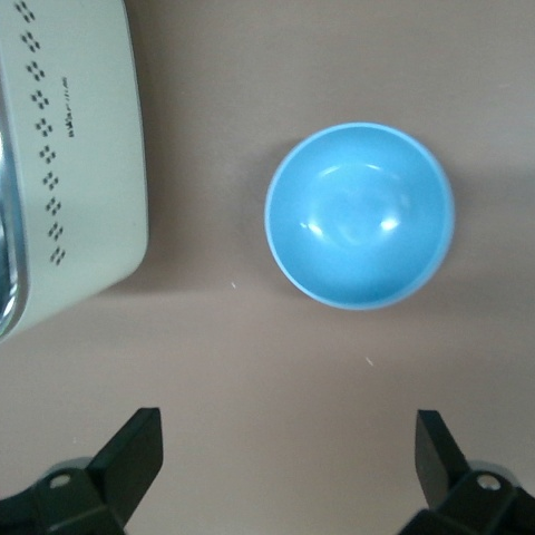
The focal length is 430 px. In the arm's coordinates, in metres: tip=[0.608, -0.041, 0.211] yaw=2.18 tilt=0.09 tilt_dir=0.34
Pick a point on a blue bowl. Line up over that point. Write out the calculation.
Blue bowl: pixel (360, 201)
Spot straight below the gripper: (309, 301)
Error right in the picture: about 0.043 m
Error up in the picture: about 0.084 m
Picture right, in the arm's axes = (cos(yaw), sin(yaw)) = (cos(2.18), sin(2.18)) = (-0.572, 0.820)
Picture up, in the arm's axes = (-sin(yaw), cos(yaw)) = (-0.820, -0.572)
Move = error right * picture right + error up * picture up = 0.043 * (-0.572, 0.820) + 0.084 * (-0.820, -0.572) = (-0.093, -0.013) m
Goal = tip + move = (0.608, -0.041) + (-0.093, -0.013) = (0.515, -0.054) m
Length of the move = sqrt((-0.093)^2 + (-0.013)^2) = 0.094 m
Lined up already (within 0.02 m)? 0.094 >= 0.02, so no
